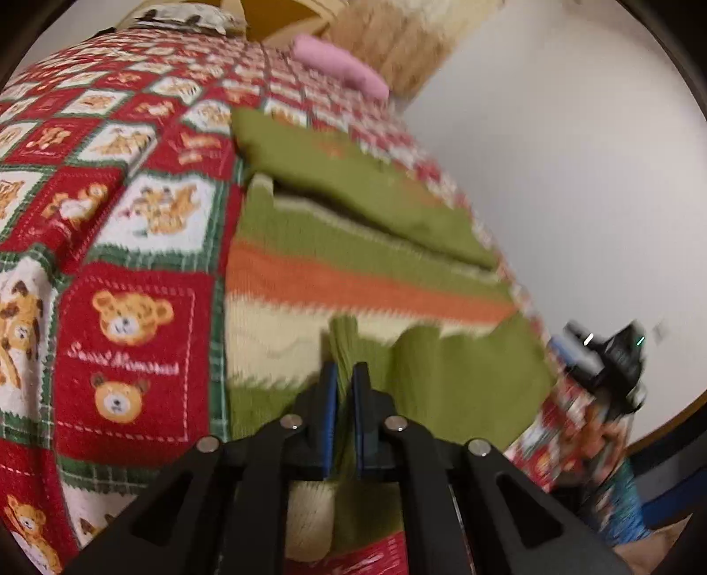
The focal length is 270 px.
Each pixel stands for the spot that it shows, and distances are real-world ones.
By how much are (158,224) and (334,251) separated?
0.377 feet

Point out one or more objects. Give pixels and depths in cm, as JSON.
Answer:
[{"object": "red teddy-bear blanket", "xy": [133, 310], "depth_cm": 9.5}, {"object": "small green knit sweater", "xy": [354, 248], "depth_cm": 19.6}]

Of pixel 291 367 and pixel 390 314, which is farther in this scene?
pixel 390 314

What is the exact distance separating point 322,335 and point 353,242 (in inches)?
3.64

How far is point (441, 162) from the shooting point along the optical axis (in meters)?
1.82

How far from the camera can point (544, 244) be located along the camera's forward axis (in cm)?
116.8

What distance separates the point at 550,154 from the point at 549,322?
3.260 feet

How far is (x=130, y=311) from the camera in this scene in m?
0.09

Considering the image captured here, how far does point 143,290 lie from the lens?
0.10 m

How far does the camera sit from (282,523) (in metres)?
0.04

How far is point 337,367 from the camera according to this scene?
0.12 m

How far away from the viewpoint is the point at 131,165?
141mm

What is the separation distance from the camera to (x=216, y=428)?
91 mm

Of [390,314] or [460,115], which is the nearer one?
[390,314]

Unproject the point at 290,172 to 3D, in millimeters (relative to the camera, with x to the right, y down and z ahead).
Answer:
(-40, -96, 181)

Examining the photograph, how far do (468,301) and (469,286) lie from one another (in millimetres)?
36

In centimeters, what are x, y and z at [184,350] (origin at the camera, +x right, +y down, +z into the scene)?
(-6.9, 2.1, 10.1)
